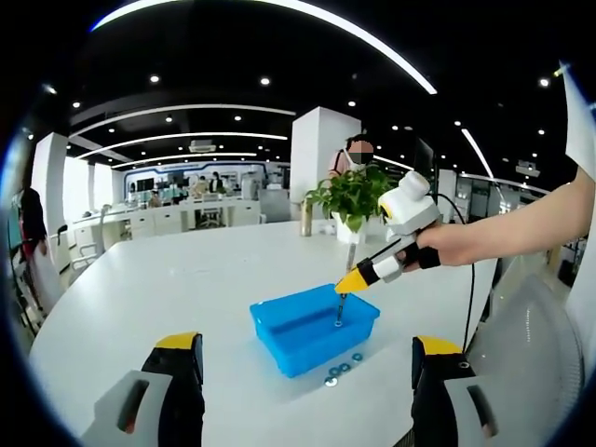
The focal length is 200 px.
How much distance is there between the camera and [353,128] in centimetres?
296.1

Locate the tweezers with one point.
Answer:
[340, 310]

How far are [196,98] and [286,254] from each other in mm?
3372

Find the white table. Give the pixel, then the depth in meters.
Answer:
(186, 289), 0.406 meters

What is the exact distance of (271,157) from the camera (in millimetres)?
5181

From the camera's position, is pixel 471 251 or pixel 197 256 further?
pixel 197 256

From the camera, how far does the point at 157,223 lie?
6.398 ft

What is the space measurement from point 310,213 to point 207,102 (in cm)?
328.0

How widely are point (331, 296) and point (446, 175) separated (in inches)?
239.18

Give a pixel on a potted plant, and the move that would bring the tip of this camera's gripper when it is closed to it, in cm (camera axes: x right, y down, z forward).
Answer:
[352, 197], offset (15.3, -22.0, 58.1)

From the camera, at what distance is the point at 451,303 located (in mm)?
369

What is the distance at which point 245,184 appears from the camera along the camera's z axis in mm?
3210

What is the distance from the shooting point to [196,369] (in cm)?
6.9

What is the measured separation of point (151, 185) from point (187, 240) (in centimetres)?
454.0

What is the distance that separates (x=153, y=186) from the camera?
357.4 centimetres

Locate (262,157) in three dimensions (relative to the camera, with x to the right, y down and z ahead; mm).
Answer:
(-1347, -2381, 5093)

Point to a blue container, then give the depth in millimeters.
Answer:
(312, 326), 321 millimeters

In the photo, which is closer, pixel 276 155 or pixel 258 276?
pixel 258 276

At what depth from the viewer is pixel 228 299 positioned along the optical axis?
1.281ft

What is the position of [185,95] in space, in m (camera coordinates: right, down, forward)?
(-1.983, -2.345, 2.004)

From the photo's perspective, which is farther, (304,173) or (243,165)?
(243,165)
